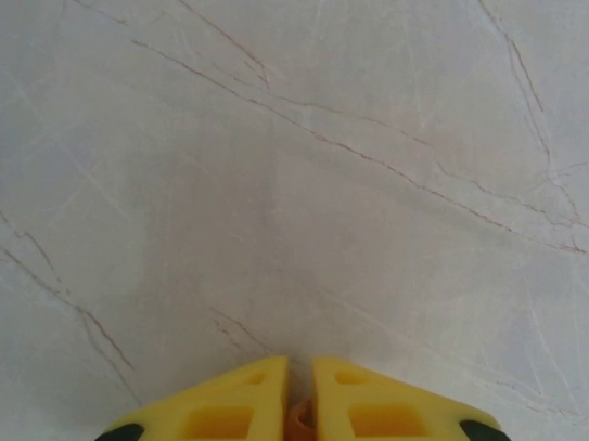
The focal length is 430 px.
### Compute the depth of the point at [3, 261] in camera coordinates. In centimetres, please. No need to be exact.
8 cm.

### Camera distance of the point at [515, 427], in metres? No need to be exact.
0.11 m.

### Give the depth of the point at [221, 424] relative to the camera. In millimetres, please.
72 mm.

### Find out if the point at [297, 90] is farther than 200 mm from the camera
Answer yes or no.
No.

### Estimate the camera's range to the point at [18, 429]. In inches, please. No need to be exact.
3 in.

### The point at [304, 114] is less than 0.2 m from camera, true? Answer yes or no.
Yes.

